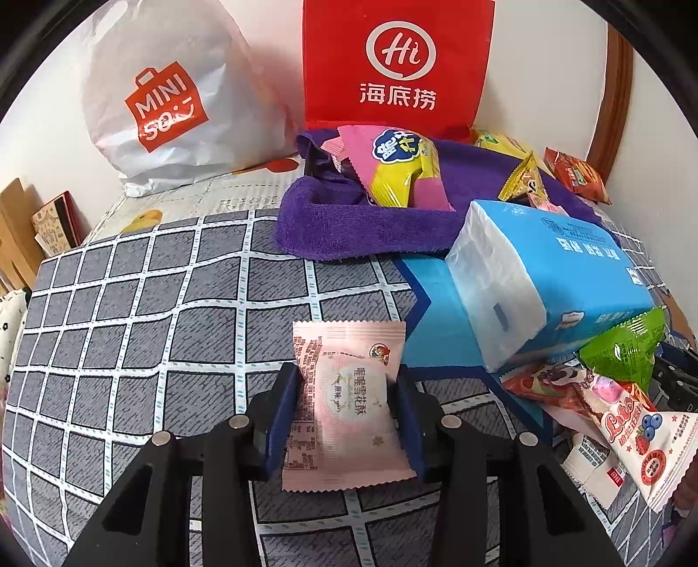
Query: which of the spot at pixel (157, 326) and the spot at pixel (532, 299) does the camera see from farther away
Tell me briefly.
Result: The spot at pixel (157, 326) is the farther one.
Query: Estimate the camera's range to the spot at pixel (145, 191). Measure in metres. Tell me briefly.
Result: Somewhere near 0.253 m.
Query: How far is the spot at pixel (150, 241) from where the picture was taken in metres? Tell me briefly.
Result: About 0.171 m.
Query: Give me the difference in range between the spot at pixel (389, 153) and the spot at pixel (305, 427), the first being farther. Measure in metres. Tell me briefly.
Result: Depth difference is 0.063 m.
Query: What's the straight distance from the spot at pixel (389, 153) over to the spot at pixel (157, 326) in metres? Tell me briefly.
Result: About 0.186 m.
